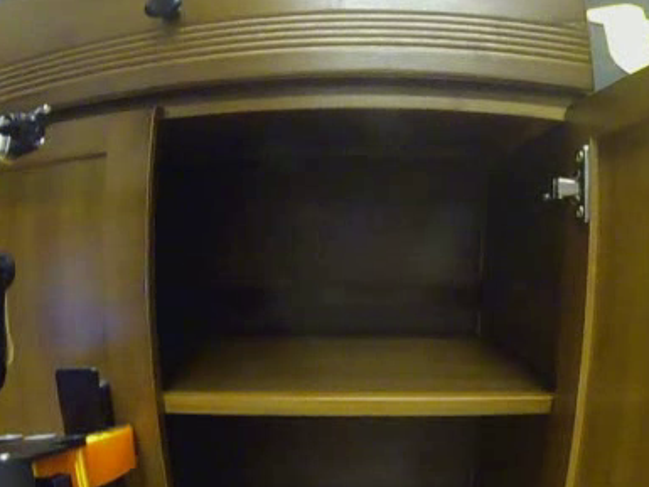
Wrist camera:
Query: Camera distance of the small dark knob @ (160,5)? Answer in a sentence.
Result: The small dark knob @ (160,5) has a depth from the camera of 12.8 in.
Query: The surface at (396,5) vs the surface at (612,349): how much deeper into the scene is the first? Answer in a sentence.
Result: From the camera, the surface at (396,5) is more distant than the surface at (612,349) by 2.8 in.
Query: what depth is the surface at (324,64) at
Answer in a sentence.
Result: The range from the camera to the surface at (324,64) is 12.8 in.
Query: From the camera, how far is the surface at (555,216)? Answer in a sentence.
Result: The surface at (555,216) has a depth from the camera of 13.9 in.
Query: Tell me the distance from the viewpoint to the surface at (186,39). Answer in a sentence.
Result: The surface at (186,39) is at a depth of 13.3 in.
